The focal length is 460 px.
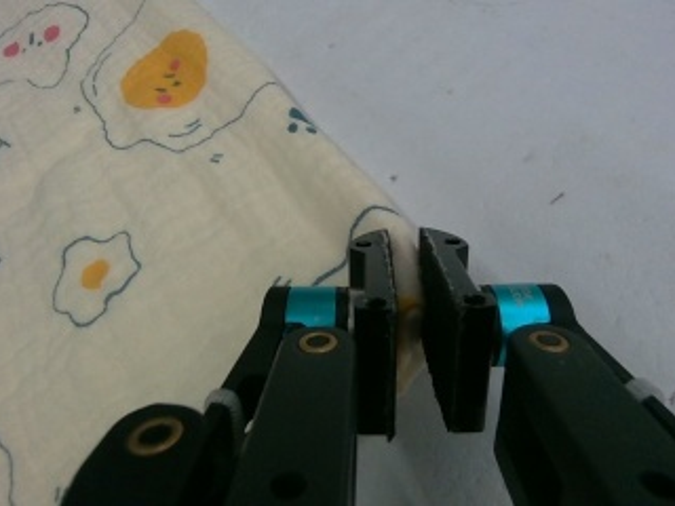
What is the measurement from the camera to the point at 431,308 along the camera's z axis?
0.087 m

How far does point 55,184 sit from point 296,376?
0.145 m

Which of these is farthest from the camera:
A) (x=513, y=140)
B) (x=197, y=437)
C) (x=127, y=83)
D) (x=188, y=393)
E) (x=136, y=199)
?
(x=127, y=83)

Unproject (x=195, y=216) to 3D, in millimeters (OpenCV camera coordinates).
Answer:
(-40, -11, 132)

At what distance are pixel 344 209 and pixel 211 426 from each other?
6.2 cm

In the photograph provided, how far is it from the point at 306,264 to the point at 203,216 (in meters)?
0.040

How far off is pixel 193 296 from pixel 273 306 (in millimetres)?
41

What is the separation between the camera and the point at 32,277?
0.139m

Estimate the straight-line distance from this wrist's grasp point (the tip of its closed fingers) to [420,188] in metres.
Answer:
0.031

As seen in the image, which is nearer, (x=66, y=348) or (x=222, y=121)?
(x=66, y=348)

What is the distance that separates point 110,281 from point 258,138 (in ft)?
0.194

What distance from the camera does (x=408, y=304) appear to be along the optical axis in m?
0.092

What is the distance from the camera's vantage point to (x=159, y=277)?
0.123 m

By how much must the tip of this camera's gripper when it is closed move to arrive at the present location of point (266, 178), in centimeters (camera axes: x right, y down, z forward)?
(-3.3, -2.7, 1.8)

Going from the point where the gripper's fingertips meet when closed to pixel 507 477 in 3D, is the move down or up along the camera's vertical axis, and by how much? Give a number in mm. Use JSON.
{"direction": "down", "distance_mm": 28}

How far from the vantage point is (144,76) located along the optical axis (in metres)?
0.173

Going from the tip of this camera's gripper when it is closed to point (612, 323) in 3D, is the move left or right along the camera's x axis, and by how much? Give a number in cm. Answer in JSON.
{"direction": "right", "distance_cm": 4.8}

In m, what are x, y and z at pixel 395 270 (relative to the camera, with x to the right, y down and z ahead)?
(0.012, 0.004, 0.096)

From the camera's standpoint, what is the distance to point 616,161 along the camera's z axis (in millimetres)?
117

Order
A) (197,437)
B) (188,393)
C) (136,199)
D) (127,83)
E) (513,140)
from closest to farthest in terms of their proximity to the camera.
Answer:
(197,437)
(188,393)
(513,140)
(136,199)
(127,83)

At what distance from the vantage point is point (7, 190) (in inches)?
6.68

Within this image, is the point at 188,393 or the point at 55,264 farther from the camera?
the point at 55,264

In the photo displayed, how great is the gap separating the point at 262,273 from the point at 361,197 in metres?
0.030

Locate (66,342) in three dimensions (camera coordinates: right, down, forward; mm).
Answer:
(-70, 23, 121)

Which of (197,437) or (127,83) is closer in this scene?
(197,437)

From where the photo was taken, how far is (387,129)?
14.1cm

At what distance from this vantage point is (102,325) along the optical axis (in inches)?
5.17
